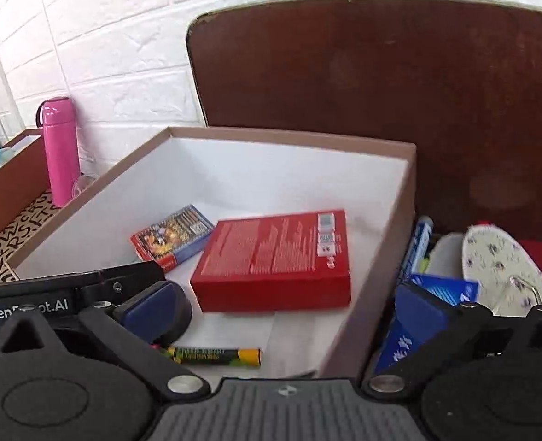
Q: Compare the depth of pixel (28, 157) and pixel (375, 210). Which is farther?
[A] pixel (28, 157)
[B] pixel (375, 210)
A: A
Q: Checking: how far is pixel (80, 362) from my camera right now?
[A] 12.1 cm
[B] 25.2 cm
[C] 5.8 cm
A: C
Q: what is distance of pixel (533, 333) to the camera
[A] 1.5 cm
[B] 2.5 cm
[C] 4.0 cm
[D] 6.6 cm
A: D
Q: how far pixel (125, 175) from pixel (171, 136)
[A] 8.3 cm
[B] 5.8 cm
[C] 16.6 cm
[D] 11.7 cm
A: A
